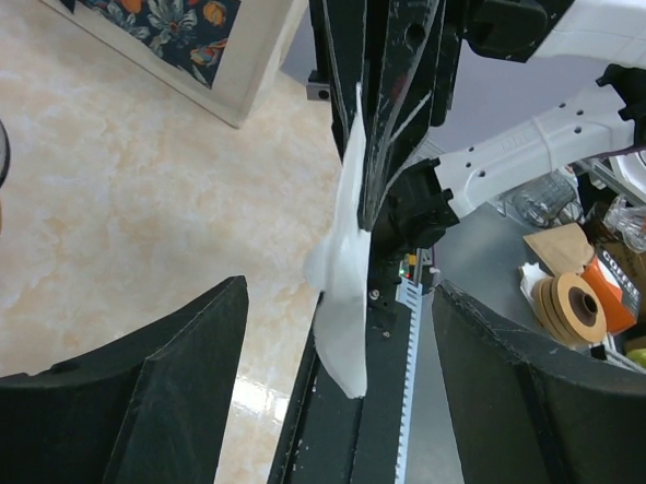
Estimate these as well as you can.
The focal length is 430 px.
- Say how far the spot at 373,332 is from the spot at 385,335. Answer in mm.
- approx. 17 mm
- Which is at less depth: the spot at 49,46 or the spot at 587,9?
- the spot at 587,9
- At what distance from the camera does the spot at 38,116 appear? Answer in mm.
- approx. 451 mm
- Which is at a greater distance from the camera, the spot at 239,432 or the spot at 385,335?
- the spot at 385,335
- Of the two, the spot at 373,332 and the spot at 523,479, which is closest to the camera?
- the spot at 523,479
